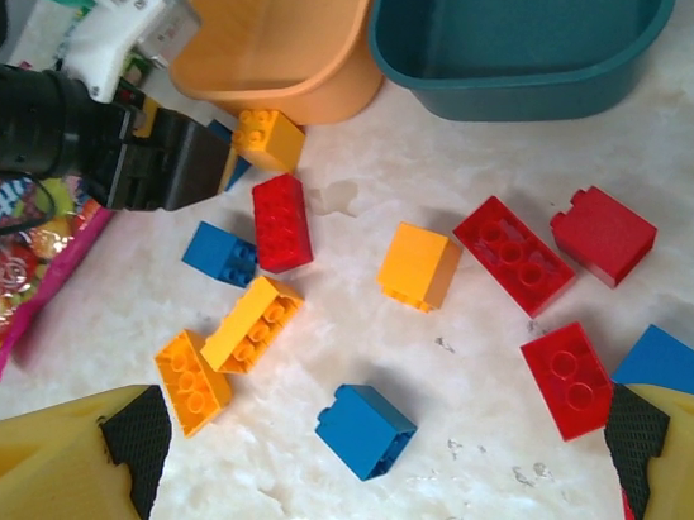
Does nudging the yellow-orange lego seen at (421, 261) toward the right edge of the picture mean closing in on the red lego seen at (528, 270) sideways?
Yes

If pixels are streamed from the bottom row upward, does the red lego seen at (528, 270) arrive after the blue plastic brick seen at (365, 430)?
Yes

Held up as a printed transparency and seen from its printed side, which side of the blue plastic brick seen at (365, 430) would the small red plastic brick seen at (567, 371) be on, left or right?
Right

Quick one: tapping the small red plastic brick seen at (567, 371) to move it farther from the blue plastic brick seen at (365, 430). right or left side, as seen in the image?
Left

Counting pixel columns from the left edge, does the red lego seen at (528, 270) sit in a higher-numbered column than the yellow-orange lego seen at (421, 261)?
Yes

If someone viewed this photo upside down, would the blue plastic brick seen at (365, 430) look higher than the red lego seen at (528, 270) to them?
Yes

